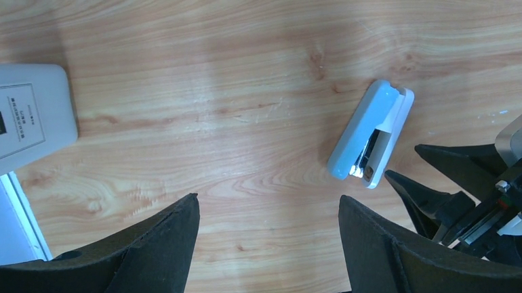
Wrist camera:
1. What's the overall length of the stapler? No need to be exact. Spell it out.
four inches
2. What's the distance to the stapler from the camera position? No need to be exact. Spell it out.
twelve inches
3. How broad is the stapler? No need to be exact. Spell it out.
two inches
